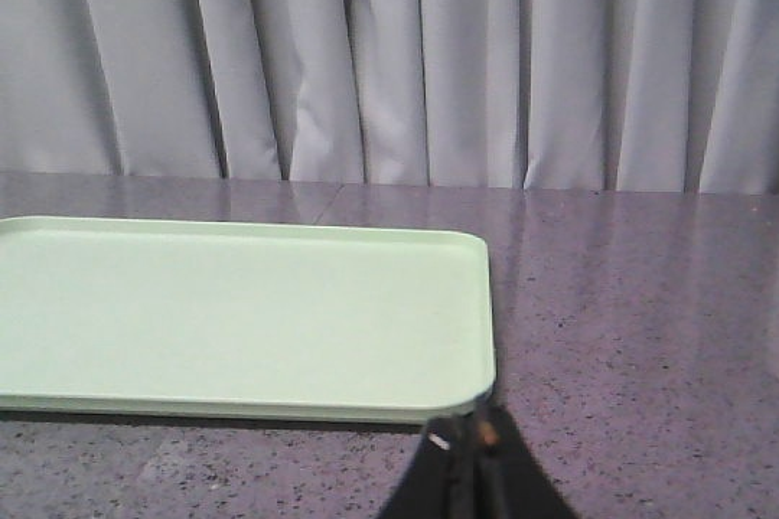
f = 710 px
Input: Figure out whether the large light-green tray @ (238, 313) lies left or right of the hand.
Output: Left
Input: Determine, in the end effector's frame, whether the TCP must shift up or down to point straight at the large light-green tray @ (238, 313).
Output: Down
